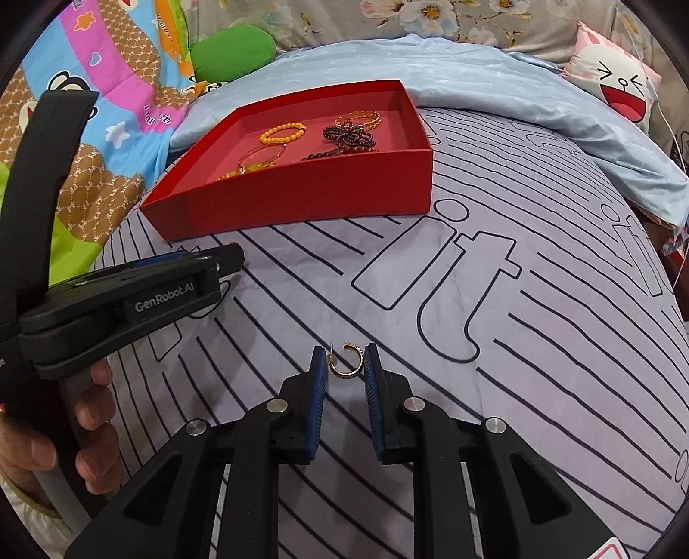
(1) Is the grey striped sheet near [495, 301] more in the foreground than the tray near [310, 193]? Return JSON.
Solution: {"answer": true}
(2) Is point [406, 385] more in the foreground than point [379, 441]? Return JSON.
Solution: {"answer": false}
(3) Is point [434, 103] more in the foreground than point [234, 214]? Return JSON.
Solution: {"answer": false}
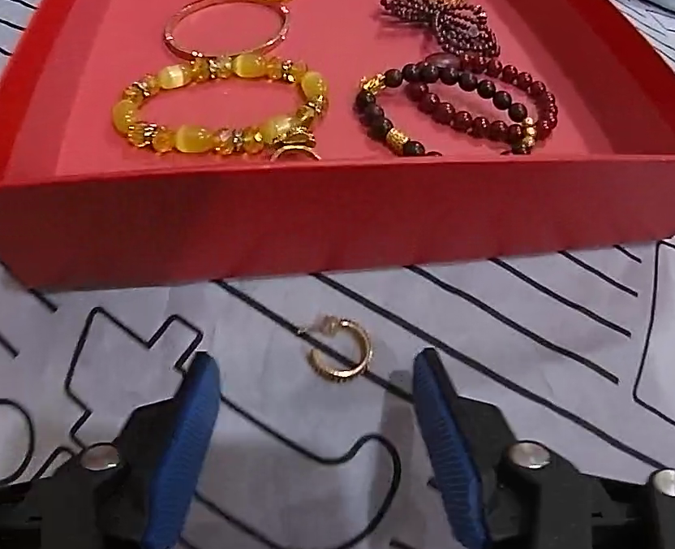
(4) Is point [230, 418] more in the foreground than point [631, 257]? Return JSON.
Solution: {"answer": true}
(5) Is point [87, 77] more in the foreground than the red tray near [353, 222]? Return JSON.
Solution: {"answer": false}
